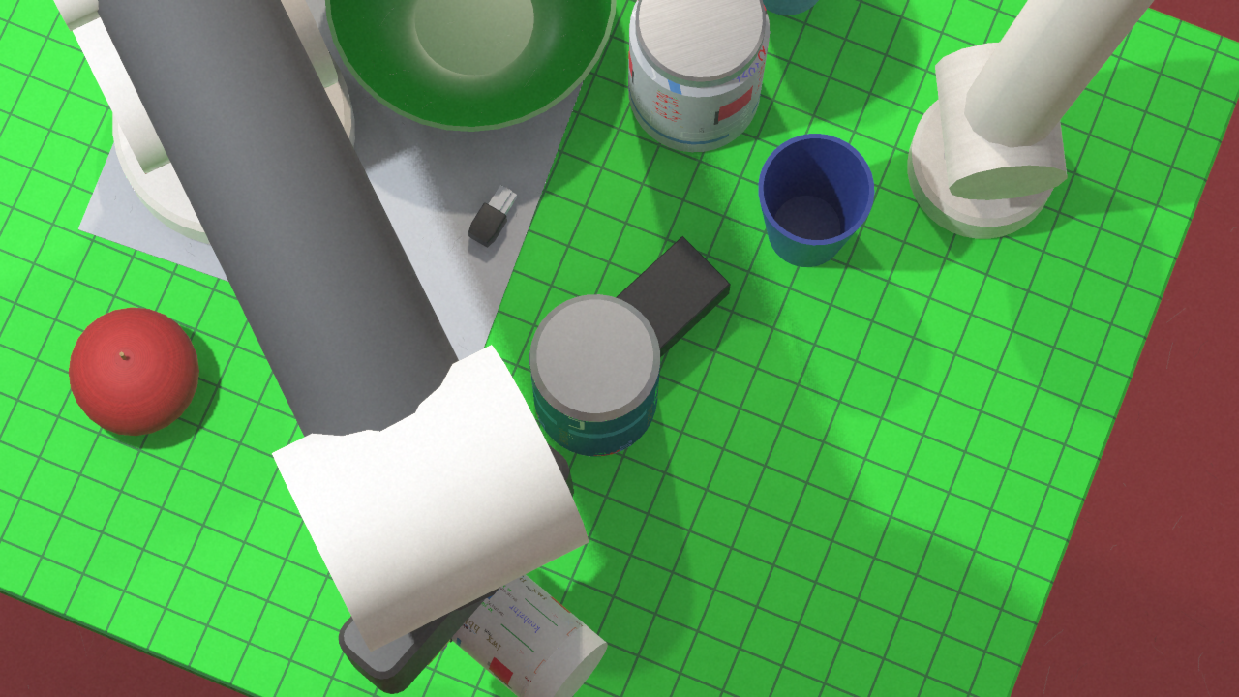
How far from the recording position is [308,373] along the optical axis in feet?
4.57

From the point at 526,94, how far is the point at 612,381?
0.741ft

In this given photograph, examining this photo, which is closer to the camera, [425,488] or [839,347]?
[425,488]

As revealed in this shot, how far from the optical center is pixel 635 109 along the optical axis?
1758mm

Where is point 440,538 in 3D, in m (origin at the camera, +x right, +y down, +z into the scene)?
(-0.084, 0.090, 1.366)

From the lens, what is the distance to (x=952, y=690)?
169.9 centimetres

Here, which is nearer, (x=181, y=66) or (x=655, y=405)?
(x=181, y=66)

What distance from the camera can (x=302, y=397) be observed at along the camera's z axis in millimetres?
1399

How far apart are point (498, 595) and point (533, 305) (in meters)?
0.22

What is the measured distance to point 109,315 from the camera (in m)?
1.69

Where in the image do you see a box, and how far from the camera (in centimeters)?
(676, 292), 172.7 centimeters

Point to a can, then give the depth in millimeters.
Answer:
(595,375), 1628 millimeters

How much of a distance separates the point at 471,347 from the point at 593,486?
11.3cm

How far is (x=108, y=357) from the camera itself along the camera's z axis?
1672 mm

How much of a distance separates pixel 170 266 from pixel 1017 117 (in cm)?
52.4

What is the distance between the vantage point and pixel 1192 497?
2.69m

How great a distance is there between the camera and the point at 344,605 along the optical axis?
1709 mm

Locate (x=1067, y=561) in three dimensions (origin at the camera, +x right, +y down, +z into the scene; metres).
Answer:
(0.414, 0.197, 2.671)
